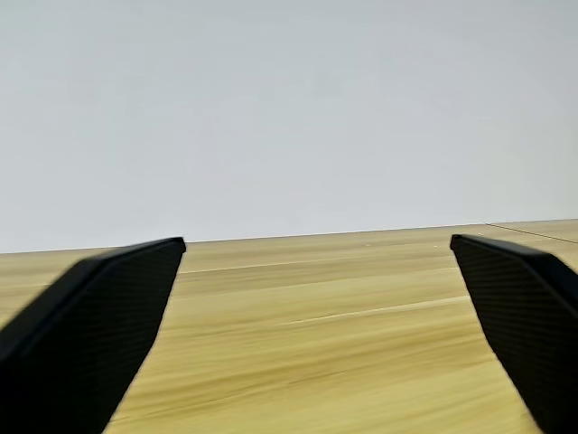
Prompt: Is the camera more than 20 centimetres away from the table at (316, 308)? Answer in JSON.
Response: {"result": true}

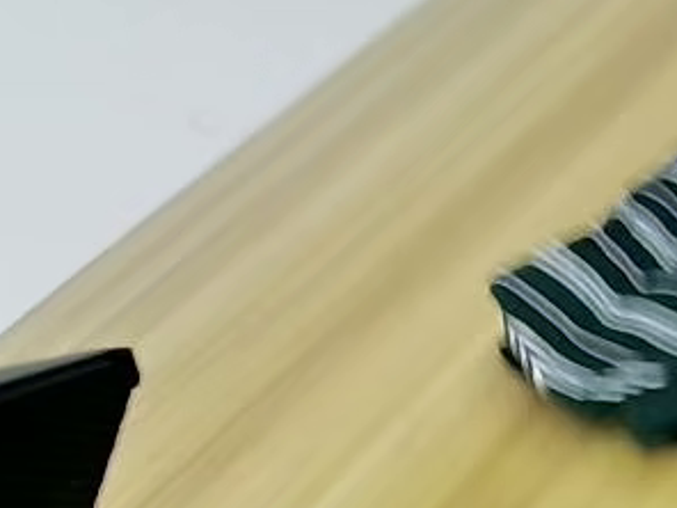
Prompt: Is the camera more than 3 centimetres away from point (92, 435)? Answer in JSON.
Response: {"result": true}

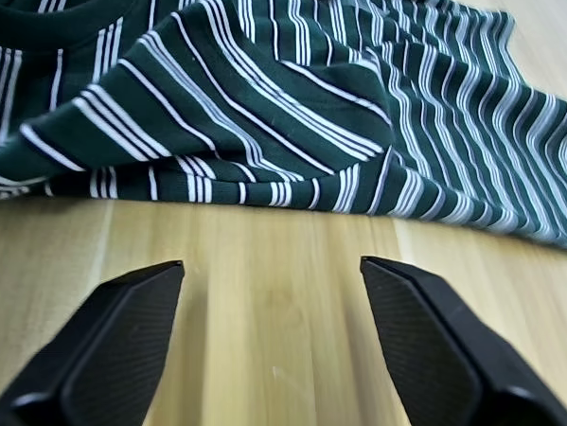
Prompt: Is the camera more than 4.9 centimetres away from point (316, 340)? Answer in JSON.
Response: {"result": true}

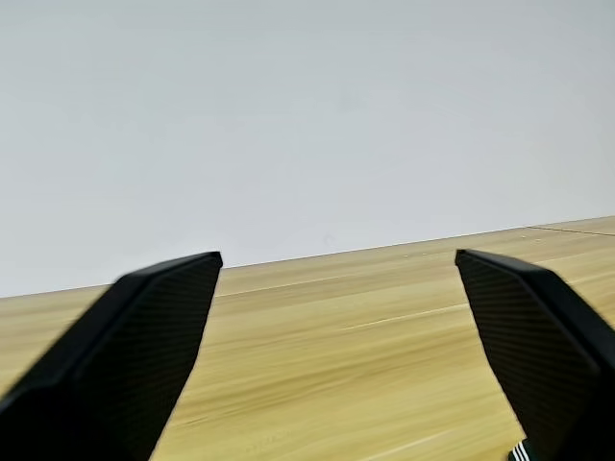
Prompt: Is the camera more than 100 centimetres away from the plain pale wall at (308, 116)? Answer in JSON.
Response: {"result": false}

